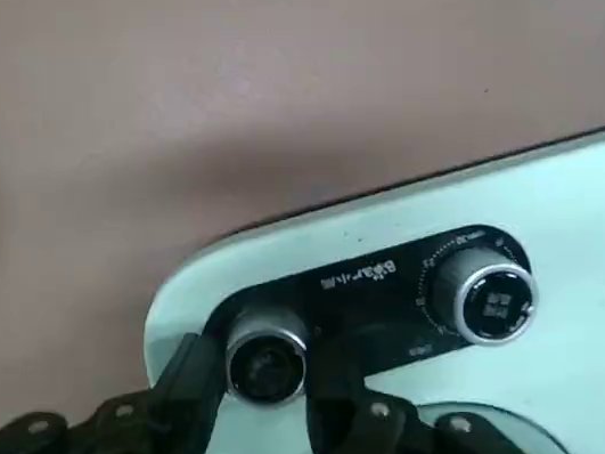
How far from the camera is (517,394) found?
0.620ft

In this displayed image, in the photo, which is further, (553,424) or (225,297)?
(553,424)

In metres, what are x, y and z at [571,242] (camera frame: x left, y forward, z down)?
(-0.108, 0.177, 0.006)

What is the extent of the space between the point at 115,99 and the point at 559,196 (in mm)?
195

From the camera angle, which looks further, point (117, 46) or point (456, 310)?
point (117, 46)

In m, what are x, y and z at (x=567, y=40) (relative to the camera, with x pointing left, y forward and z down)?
(-0.131, 0.215, -0.092)

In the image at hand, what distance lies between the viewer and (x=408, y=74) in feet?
0.69

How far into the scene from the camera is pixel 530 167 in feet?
0.56

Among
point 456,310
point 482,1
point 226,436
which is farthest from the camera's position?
point 482,1

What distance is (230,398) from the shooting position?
176mm

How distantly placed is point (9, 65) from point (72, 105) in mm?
31

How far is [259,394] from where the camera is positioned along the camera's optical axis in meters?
0.16

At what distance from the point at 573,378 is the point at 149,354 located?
17.7 cm

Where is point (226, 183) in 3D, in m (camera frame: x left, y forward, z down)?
(0.037, 0.213, -0.021)

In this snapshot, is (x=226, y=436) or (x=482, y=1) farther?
(x=482, y=1)

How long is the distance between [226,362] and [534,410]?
0.14m

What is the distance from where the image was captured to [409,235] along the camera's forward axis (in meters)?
0.17

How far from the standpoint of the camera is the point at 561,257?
0.18 m

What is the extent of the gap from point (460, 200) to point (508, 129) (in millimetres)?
78

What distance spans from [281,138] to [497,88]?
4.31 inches

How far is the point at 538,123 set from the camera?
222 millimetres

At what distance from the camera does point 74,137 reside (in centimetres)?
20.2

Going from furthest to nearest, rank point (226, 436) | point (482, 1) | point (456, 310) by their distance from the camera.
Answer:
point (482, 1) → point (226, 436) → point (456, 310)
